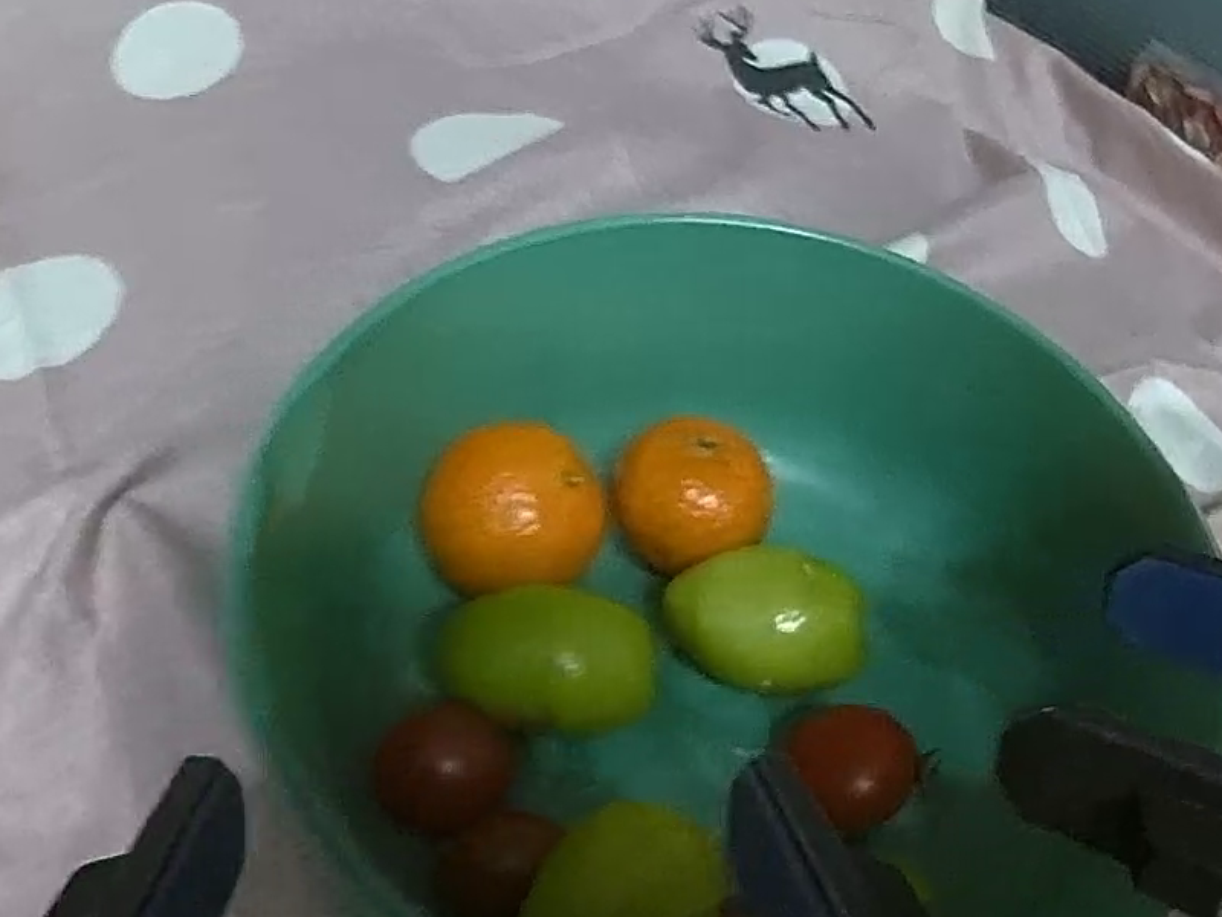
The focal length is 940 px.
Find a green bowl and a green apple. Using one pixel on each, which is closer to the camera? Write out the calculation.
Green bowl: at (946, 457), depth ~ 24.3 cm
Green apple: at (759, 616), depth ~ 21.2 cm
Compare the depths: 21.2 < 24.3
Closer to the camera: green apple
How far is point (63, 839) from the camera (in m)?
0.201
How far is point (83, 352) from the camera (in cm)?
30.8
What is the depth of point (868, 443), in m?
0.257
